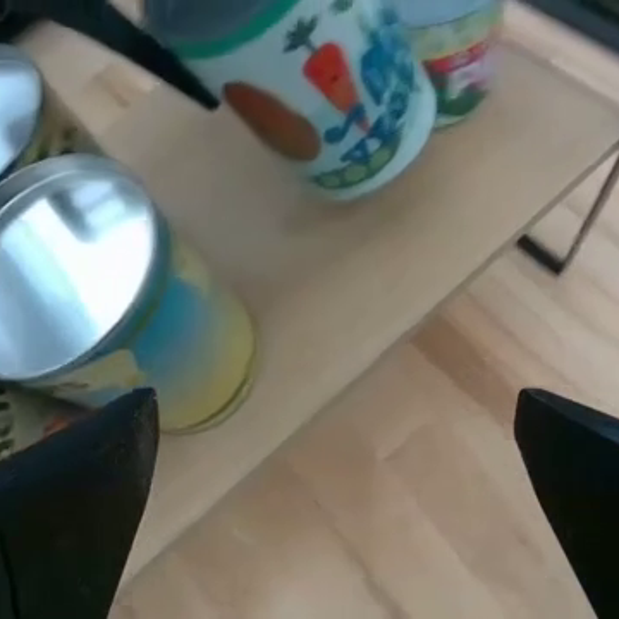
Ignoring left-right and up-down, how far ahead of the fingers along the tool axis is the red label at (456,59)? A rough figure will do.
Answer:
143 mm
gripper has to go left to reach the red label at (456,59)? Return a boolean.
Answer:
false
What's the image-vertical offset of the red label at (456,59) from the gripper's line in the wrist camera? A rough figure will do.
Answer:
72 mm up
